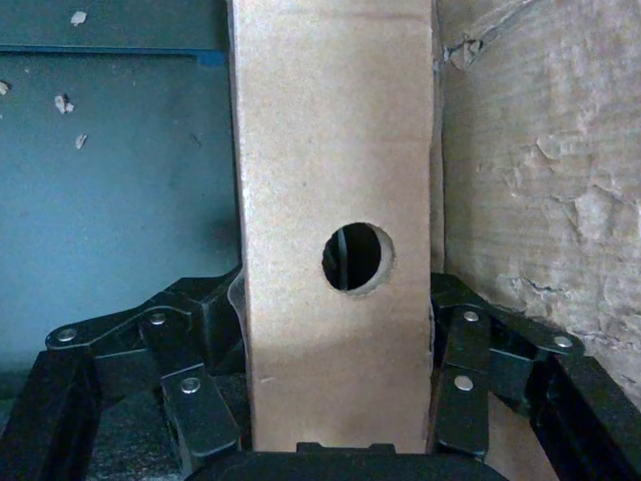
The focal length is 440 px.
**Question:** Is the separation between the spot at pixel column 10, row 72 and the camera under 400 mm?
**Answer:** Yes

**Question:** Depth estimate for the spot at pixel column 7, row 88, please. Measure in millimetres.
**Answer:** 225 mm

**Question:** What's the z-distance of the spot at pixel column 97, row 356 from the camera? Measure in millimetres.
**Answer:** 98 mm

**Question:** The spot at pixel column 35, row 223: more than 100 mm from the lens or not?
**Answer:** Yes

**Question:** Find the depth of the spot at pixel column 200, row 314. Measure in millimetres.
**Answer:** 115 mm

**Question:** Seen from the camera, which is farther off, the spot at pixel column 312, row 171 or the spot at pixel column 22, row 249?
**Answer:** The spot at pixel column 22, row 249

